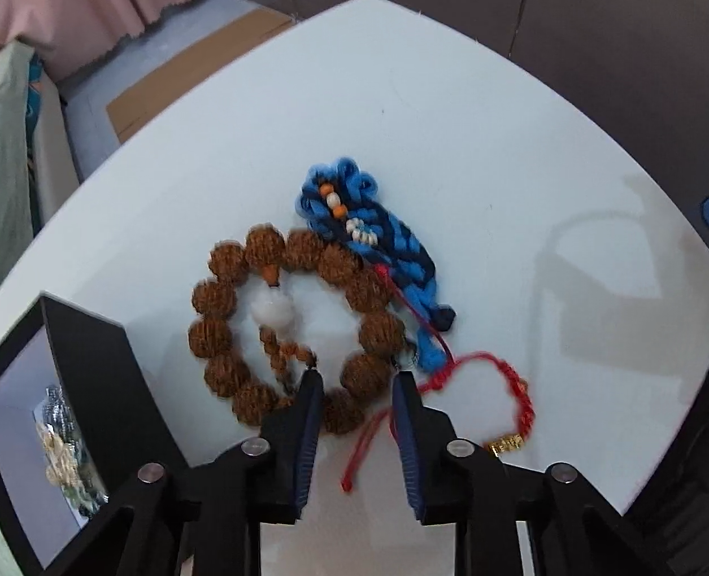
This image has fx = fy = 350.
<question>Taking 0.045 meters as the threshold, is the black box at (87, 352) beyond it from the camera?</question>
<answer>Yes.</answer>
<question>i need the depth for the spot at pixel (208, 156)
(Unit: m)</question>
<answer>0.181</answer>
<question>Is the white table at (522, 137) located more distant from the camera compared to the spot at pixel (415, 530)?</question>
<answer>Yes.</answer>
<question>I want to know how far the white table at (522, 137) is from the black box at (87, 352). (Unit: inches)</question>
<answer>9.5</answer>
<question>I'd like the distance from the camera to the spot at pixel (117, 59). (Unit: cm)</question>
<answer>99.6</answer>
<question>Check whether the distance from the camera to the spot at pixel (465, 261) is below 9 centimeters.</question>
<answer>No.</answer>
